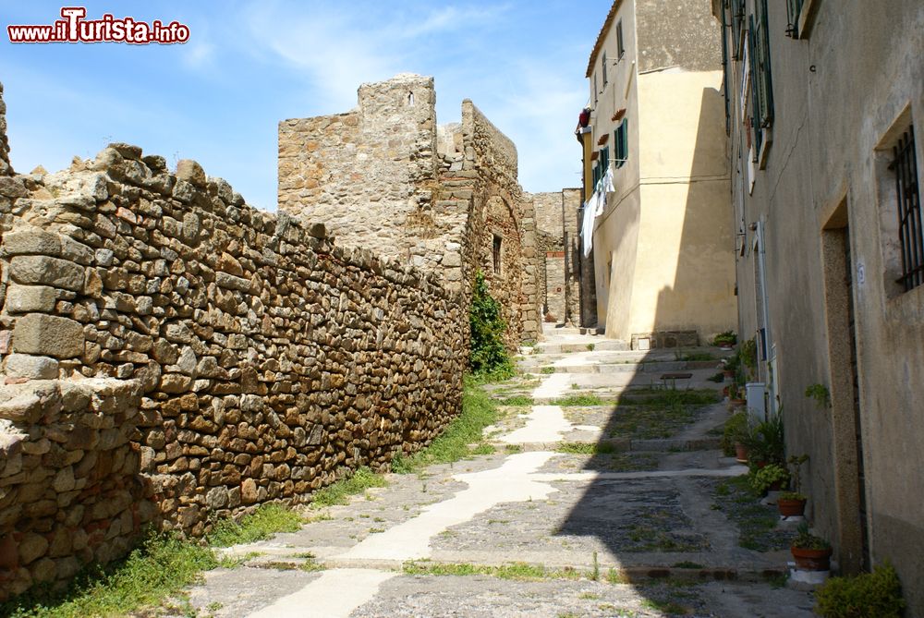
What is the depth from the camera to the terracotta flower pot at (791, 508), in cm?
628.9
